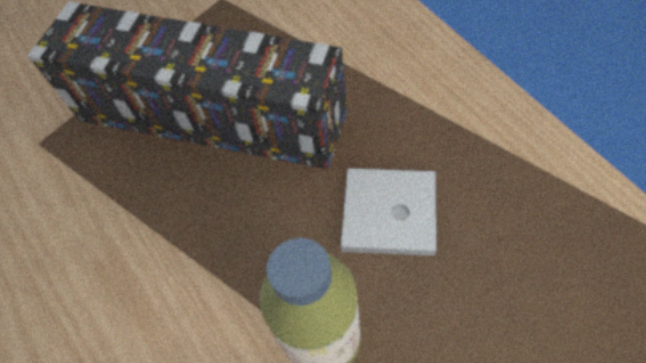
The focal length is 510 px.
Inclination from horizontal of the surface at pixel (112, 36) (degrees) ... 0 deg
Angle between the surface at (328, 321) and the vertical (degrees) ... 27 deg
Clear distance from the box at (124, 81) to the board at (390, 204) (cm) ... 1.7 centimetres
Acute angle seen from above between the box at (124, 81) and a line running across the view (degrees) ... 16 deg
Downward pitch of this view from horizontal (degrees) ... 57 deg
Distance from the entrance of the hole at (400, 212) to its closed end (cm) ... 0.6 centimetres
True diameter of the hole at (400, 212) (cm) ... 1.5 centimetres
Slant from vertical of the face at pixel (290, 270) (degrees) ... 90 deg
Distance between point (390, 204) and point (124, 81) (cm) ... 22.2 centimetres
